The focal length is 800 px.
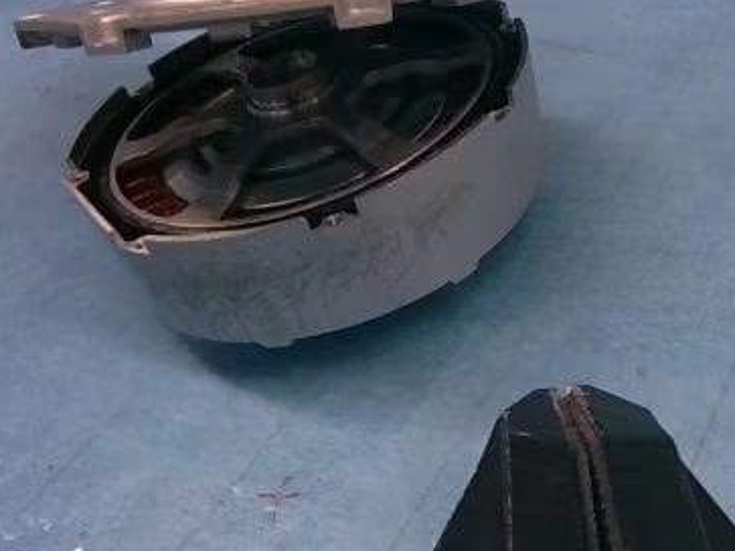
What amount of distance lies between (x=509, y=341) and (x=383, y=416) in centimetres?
2.7

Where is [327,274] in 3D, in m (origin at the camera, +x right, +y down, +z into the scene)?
(-0.007, 0.000, 0.139)

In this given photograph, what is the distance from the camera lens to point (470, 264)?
148 mm

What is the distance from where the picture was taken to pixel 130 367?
6.85 inches

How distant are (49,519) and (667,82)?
169 mm

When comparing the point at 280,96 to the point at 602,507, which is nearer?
the point at 602,507

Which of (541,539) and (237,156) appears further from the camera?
(237,156)

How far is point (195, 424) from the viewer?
0.155 m

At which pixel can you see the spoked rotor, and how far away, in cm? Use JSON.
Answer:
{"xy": [306, 110], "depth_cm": 15.8}

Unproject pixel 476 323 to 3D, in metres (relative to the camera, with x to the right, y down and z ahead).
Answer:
(0.021, 0.009, 0.153)

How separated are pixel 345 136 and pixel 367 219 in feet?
0.074

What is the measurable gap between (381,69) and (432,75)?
11 mm

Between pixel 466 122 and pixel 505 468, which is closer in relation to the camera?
pixel 505 468

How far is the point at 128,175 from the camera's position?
0.544 feet

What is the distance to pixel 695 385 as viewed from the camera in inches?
5.05

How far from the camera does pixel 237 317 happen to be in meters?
0.147

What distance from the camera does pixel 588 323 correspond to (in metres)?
0.145

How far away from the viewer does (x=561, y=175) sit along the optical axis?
180 millimetres
